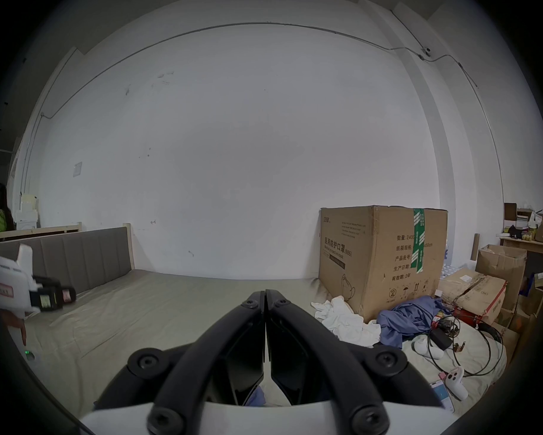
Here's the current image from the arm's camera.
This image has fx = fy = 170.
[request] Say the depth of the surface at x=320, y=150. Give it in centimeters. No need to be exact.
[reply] Somewhere near 113 cm.
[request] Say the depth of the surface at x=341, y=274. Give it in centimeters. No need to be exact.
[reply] Somewhere near 78 cm.
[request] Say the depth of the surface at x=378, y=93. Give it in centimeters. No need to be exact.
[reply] Somewhere near 112 cm.
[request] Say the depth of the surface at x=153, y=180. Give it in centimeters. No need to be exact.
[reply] Somewhere near 109 cm.
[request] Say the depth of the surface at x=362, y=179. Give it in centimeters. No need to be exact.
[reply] Somewhere near 114 cm.
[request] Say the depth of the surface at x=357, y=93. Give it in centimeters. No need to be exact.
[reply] Somewhere near 112 cm.
